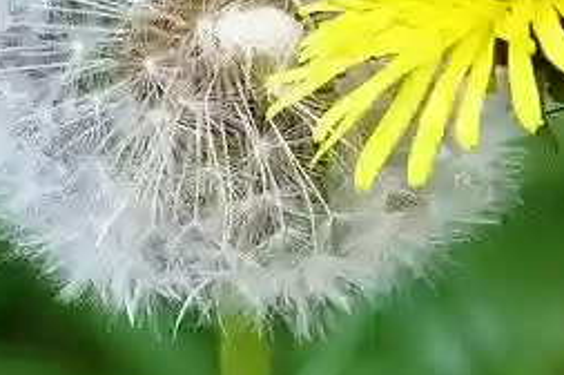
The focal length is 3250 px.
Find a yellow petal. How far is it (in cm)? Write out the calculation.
Pixel: (438, 114)
Edges: (411, 184), (469, 39)
Apparent span = sqrt((469 - 411)^2 + (184 - 39)^2) = 156 px
Actual span: about 1.1 cm
Distance = focal length * actual span / apparent span = 3250 * 1.1 / 156 = 22.9 cm
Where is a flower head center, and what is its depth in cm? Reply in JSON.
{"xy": [250, 32], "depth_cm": 26.1}
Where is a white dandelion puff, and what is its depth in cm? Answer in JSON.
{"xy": [177, 59], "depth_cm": 26.3}
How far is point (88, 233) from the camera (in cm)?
26.4
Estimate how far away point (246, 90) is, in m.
0.261
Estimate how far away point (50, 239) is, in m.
0.264
